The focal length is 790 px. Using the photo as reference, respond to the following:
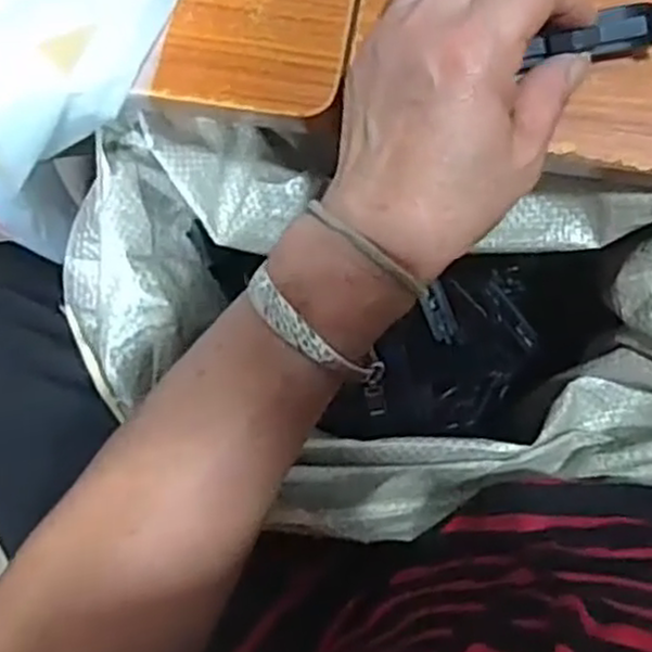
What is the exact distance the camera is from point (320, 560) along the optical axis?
0.46m

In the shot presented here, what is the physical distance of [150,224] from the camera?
43.6 centimetres

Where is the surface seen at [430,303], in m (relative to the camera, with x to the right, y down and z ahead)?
(0.077, -0.019, 0.570)

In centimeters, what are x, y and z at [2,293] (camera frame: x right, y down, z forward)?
(-20.2, -2.4, 51.5)

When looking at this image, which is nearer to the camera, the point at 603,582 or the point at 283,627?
the point at 603,582

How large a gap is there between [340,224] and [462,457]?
18.9 centimetres

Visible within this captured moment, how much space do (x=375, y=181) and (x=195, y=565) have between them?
153mm

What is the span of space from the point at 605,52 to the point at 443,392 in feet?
1.02

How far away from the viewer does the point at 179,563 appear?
0.993ft

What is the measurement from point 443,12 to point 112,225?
22.2cm

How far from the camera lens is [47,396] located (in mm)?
522

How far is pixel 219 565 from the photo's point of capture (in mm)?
312

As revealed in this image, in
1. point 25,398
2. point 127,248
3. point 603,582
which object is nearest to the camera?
point 603,582

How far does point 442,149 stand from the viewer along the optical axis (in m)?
0.27

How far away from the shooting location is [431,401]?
1.868 feet

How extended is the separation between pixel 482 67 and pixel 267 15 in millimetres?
135

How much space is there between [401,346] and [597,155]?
0.27 metres

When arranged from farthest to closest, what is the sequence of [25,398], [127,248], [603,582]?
1. [25,398]
2. [127,248]
3. [603,582]

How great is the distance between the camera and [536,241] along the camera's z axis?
1.338ft

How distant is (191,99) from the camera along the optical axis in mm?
354

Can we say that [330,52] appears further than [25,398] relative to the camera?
No

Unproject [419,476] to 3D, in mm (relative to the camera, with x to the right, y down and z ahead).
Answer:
(50, 76, 423)
